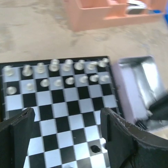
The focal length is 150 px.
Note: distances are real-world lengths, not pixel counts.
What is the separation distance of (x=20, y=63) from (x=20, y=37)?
81 mm

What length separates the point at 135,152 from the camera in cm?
7.1

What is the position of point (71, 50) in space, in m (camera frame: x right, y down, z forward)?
(-0.035, -0.092, 0.409)

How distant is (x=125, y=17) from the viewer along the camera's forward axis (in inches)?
17.86

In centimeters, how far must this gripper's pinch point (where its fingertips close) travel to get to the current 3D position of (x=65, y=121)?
19.6

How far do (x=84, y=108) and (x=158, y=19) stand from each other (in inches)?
16.67

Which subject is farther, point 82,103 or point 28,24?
point 28,24

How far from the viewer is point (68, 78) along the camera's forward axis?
0.359 meters

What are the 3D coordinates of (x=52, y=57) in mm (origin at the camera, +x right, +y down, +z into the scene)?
(-82, -67, 386)

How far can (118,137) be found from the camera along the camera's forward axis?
0.097 meters

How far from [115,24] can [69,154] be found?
1.260 ft

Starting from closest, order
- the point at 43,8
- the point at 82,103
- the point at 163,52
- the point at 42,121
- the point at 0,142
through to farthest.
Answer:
the point at 0,142 < the point at 42,121 < the point at 82,103 < the point at 43,8 < the point at 163,52

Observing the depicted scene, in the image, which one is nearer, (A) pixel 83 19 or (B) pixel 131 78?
(A) pixel 83 19

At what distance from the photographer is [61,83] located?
0.355 meters

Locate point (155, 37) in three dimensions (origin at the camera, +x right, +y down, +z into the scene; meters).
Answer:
(0.242, -0.156, 0.519)

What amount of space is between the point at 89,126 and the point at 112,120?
24.4 cm

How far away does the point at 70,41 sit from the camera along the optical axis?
0.417m

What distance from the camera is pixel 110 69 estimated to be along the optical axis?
408 millimetres

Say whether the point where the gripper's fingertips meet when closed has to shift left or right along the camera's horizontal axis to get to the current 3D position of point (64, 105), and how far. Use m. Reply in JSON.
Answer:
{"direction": "left", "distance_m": 0.030}

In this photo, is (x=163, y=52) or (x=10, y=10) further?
(x=163, y=52)

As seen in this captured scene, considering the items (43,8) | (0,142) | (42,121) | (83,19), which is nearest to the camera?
(0,142)

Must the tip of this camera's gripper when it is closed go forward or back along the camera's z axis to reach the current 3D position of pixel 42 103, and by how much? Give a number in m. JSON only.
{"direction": "forward", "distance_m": 0.182}

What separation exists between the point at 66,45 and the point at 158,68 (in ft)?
0.978

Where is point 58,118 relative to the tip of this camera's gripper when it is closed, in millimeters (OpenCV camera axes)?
(-43, 49, 182)

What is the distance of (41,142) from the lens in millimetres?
306

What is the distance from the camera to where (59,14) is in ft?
1.422

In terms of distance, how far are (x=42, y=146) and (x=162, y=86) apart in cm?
33.7
